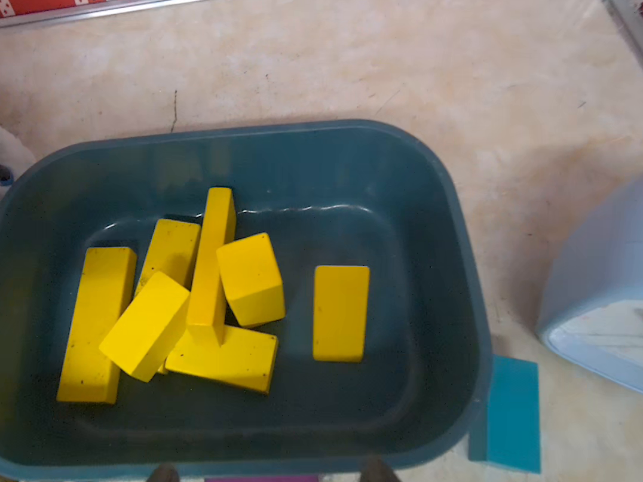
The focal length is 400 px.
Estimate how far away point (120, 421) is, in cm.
23.2
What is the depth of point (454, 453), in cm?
21.8
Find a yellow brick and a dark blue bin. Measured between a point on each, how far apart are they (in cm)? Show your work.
Yellow brick: pixel (339, 281), depth ≈ 21.8 cm
Dark blue bin: pixel (347, 192), depth ≈ 26.2 cm
Gap across the image ≈ 5.5 cm
Depth gap = 26.2 − 21.8 = 4.4 cm
Total distance = √(gap across the image² + depth gap²) = √(5.5² + 4.4²) = 7.0 cm
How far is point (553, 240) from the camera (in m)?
0.258
